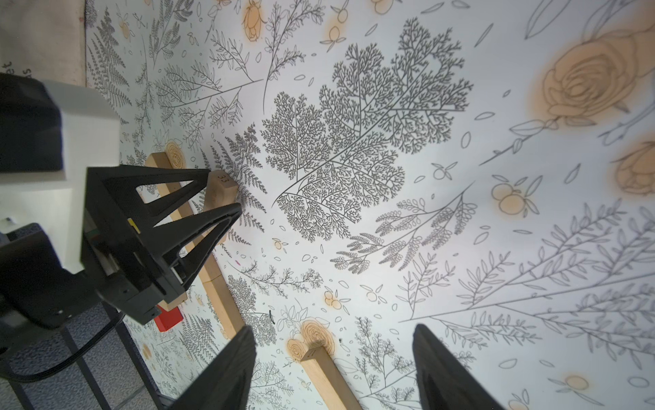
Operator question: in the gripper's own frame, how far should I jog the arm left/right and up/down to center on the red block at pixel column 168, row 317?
left by 0.27m, down by 0.23m
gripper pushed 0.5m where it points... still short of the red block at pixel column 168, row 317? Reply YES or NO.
NO
